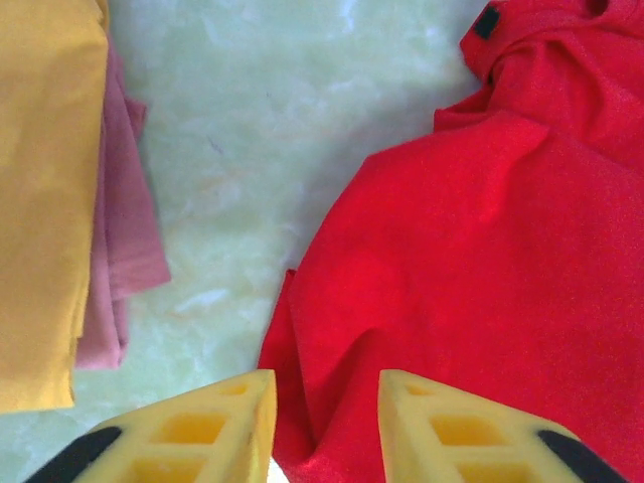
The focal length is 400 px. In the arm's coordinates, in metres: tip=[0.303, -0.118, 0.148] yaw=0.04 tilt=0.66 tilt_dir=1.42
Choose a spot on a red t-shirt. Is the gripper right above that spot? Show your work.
Red t-shirt: pixel (483, 252)
Spot straight below the gripper: (298, 330)
Gap right in the picture ≈ 0.090 m
Gap up in the picture ≈ 0.039 m
Picture right, in the arm's axes = (cos(yaw), sin(yaw)) = (cos(0.04), sin(0.04)) = (0.999, 0.040)
Picture up, in the arm's axes = (-sin(yaw), cos(yaw)) = (-0.040, 0.999)
Move = gap right * picture right + gap up * picture up = 0.090 * (0.999, 0.040) + 0.039 * (-0.040, 0.999) = (0.088, 0.043) m
New position = tip + move = (0.303, -0.118) + (0.088, 0.043) = (0.391, -0.075) m
Length of the move = sqrt(0.088^2 + 0.043^2) = 0.098 m
Lined up (within 0.02 m)? 0.098 >= 0.02, so no
